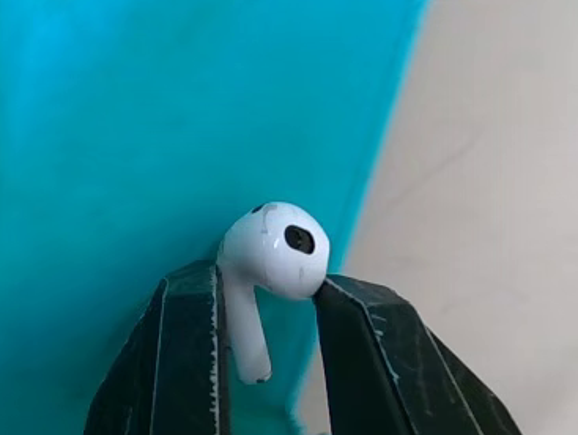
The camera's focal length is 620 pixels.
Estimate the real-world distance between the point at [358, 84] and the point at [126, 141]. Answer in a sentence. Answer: A straight line from the point at [358, 84] to the point at [126, 141] would be 3.8 centimetres long.
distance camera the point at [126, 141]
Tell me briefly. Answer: The point at [126, 141] is at a depth of 9.6 centimetres.
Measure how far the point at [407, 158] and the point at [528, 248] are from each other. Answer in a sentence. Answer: The vector from the point at [407, 158] to the point at [528, 248] has a length of 3.4 centimetres.
